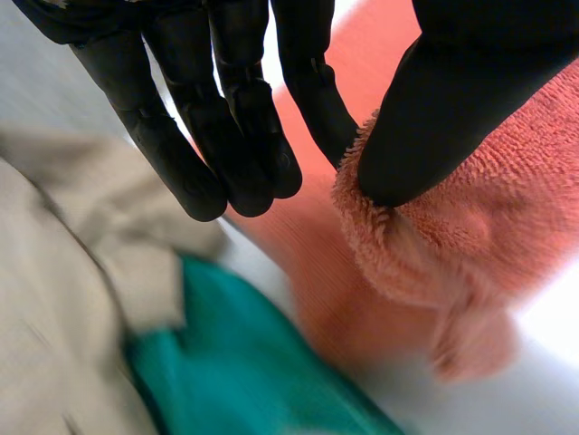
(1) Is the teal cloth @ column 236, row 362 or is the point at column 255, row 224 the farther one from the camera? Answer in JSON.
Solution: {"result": "point at column 255, row 224"}
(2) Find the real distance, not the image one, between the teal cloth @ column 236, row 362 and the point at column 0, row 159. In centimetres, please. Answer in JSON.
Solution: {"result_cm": 20.0}
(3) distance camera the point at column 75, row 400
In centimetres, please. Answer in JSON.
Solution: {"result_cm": 18.6}
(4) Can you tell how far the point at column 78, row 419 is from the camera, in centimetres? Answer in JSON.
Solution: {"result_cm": 18.2}
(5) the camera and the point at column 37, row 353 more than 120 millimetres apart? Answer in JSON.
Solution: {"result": true}
